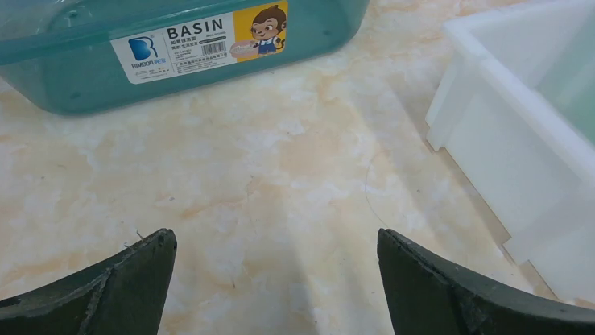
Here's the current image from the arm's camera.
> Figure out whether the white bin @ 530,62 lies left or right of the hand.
right
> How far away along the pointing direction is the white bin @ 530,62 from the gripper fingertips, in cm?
~14.8 centimetres
